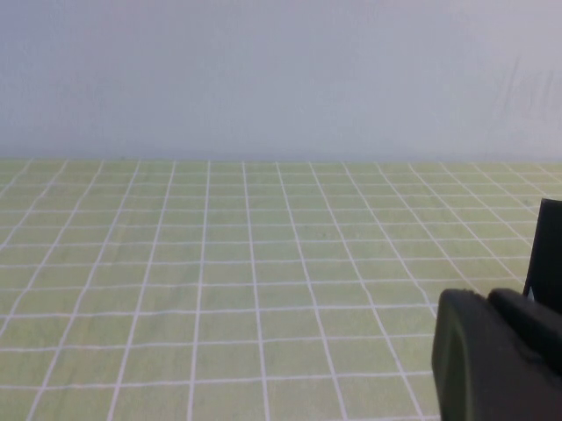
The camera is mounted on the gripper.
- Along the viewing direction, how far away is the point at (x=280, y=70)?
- About 72.3 centimeters.
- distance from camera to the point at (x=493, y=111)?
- Roughly 78.6 centimeters.
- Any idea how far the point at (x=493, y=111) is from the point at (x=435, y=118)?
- About 8.7 centimeters apart.
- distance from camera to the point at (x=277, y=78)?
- Estimated at 72.8 centimeters.
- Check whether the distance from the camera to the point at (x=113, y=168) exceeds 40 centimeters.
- yes
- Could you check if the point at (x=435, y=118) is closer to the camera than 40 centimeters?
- no
